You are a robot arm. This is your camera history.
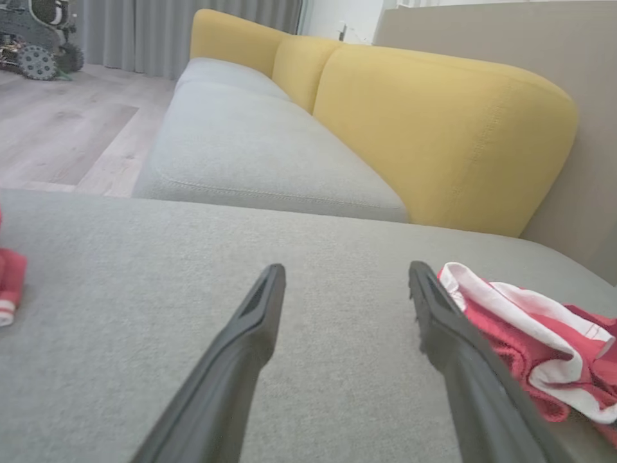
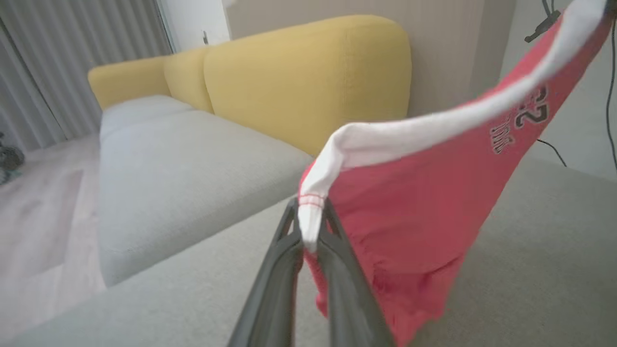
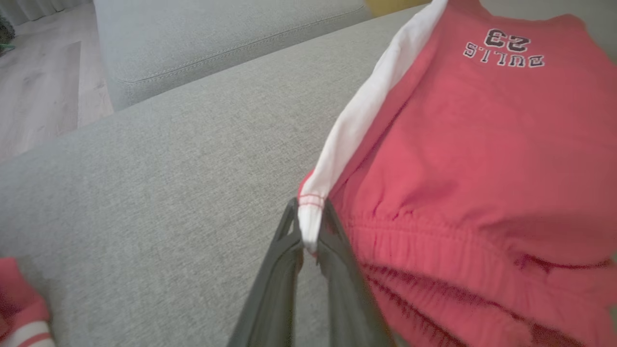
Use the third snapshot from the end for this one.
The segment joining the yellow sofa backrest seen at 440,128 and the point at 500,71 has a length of 16 cm.
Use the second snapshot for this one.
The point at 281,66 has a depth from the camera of 73 cm.
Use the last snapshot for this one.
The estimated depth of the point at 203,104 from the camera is 21 cm.
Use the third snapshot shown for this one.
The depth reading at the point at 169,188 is 15 cm.
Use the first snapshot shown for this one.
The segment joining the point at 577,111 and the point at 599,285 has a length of 42 cm.
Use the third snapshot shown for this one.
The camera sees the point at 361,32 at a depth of 29 cm.
